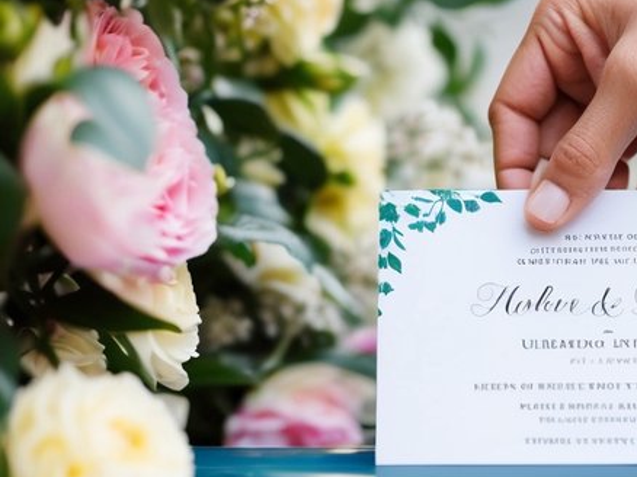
**Report the depth value at the pink flower at x=109, y=188. I need it in metres.**
0.957 metres

**The white card at x=599, y=327 is how far from the camera (metres)?**
1.181 metres

**The spot at x=602, y=419 — depth (metres)?**
1.177 metres

**depth check: the spot at x=551, y=272 vs the spot at x=250, y=327, which is farther**
the spot at x=250, y=327

